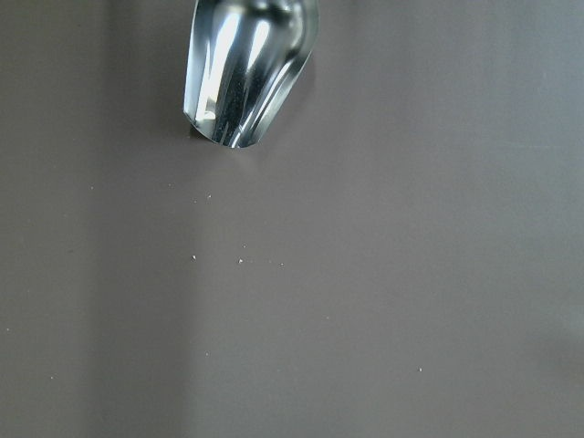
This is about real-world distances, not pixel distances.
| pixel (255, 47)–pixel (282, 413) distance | 31.6 centimetres |
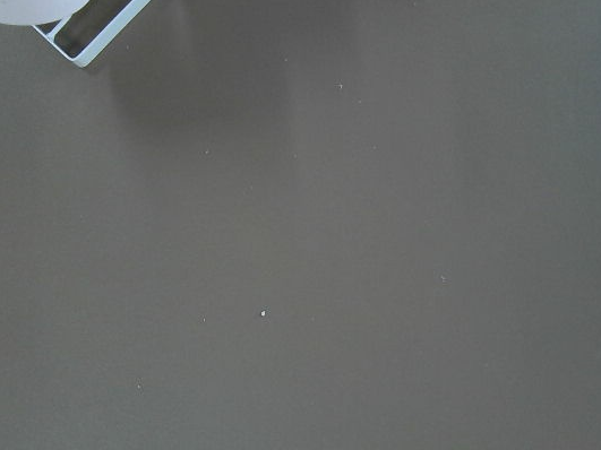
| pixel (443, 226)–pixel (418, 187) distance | 3.2 centimetres |
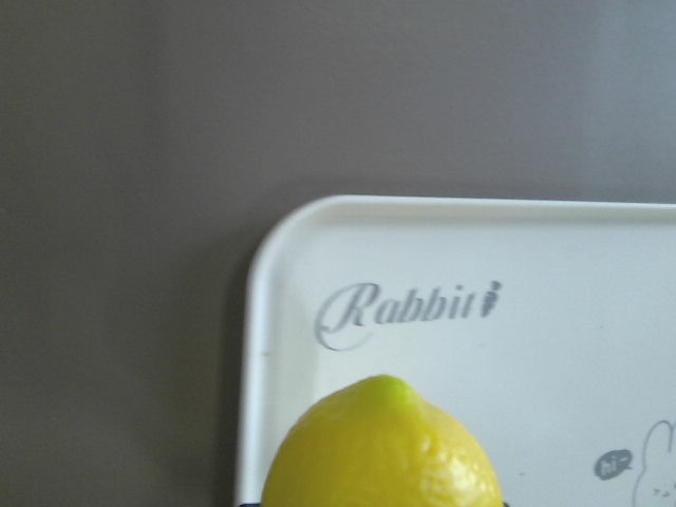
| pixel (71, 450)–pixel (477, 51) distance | 21.6 centimetres |
